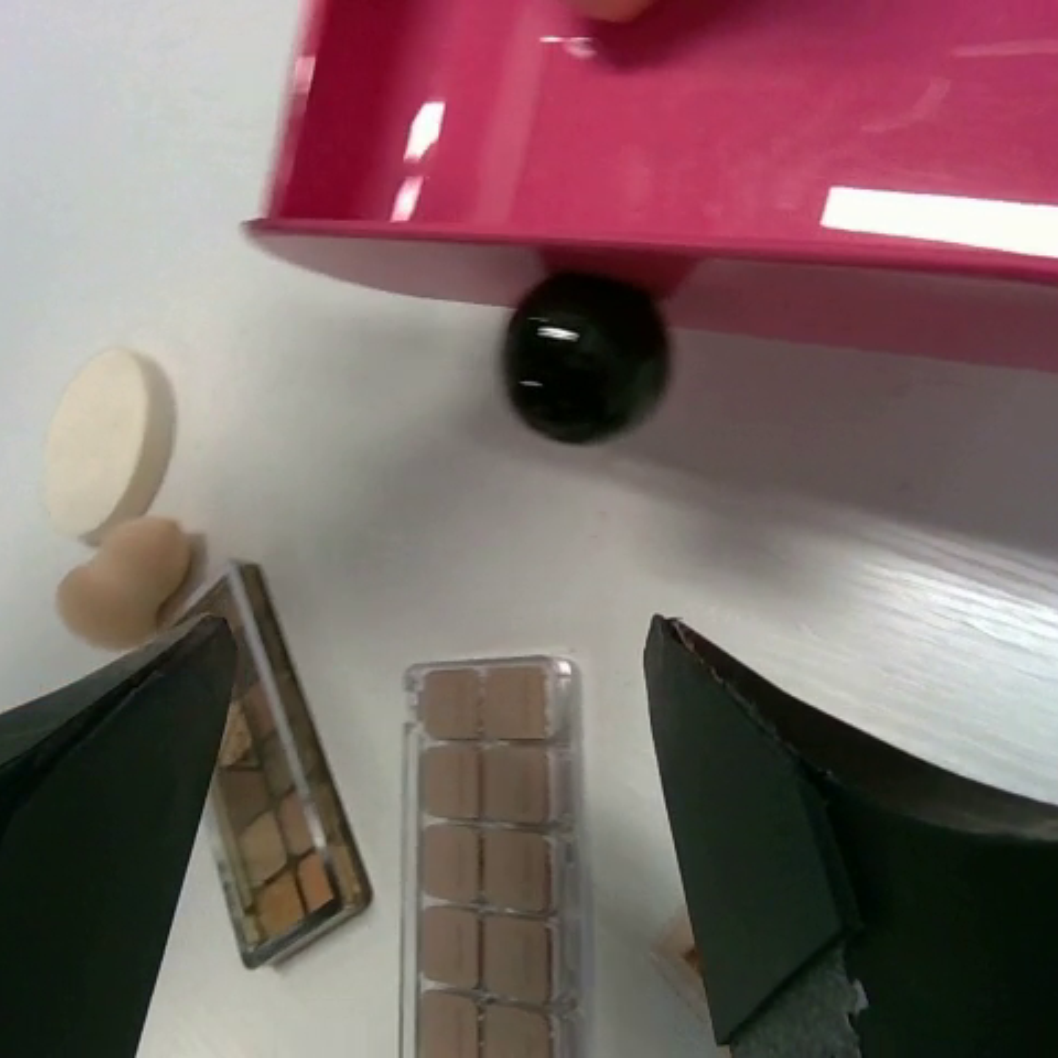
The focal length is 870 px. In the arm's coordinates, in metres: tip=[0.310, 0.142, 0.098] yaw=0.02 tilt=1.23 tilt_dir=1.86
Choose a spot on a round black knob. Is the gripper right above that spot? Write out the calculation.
Round black knob: at (585, 347)
Going straight down, the gripper lands at: (654, 680)
Offset right in the picture ≈ 0.032 m, ignoring height (the point only appears left of the landing spot because of the viewpoint)
Offset up in the picture ≈ 0.045 m
Picture right, in the arm's axes = (cos(yaw), sin(yaw)) = (cos(0.02), sin(0.02)) = (1.000, 0.020)
Picture up, in the arm's axes = (-sin(yaw), cos(yaw)) = (-0.020, 1.000)
Move = offset right × picture right + offset up × picture up = 0.032 × (1.000, 0.020) + 0.045 × (-0.020, 1.000) = (0.031, 0.046) m
Target = tip + move = (0.310, 0.142) + (0.031, 0.046) = (0.341, 0.188) m
Length of the move = √(0.031² + 0.046²) = 0.055 m
Lined up (within 0.02 m)? 0.055 ≥ 0.02, so no
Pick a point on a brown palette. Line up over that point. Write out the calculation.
Brown palette: at (289, 865)
Going straight down, the gripper lands at: (654, 680)
Offset right in the picture ≈ -0.126 m
Offset up in the picture ≈ -0.052 m
Picture right, in the arm's axes = (cos(yaw), sin(yaw)) = (cos(0.02), sin(0.02)) = (1.000, 0.020)
Picture up, in the arm's axes = (-sin(yaw), cos(yaw)) = (-0.020, 1.000)
Move = offset right × picture right + offset up × picture up = -0.126 × (1.000, 0.020) + (-0.052) × (-0.020, 1.000) = (-0.125, -0.055) m
Target = tip + move = (0.310, 0.142) + (-0.125, -0.055) = (0.185, 0.087) m
Length of the move = √((-0.125)² + (-0.055)²) = 0.137 m
Lined up already (within 0.02 m)? 0.137 ≥ 0.02, so no
